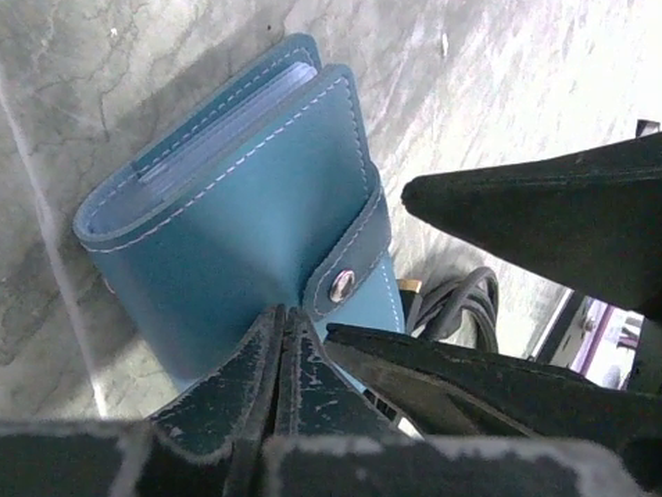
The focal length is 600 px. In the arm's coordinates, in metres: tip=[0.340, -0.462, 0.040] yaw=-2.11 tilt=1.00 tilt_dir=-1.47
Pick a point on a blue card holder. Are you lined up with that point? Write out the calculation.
Blue card holder: pixel (233, 225)
Spot straight below the gripper: (287, 319)
Error right in the picture: about -0.017 m
Error up in the picture: about 0.029 m
Picture right, in the arm's axes = (cos(yaw), sin(yaw)) = (cos(-2.11), sin(-2.11)) = (-0.513, -0.858)
Picture up, in the arm's axes = (-sin(yaw), cos(yaw)) = (0.858, -0.513)
Move = error right * picture right + error up * picture up = -0.017 * (-0.513, -0.858) + 0.029 * (0.858, -0.513) = (0.034, 0.000) m
Goal = tip + move = (0.340, -0.462) + (0.034, 0.000) = (0.374, -0.462) m
Length of the move = sqrt(0.034^2 + 0.000^2) = 0.034 m
Lined up (within 0.02 m)? 0.034 >= 0.02, so no
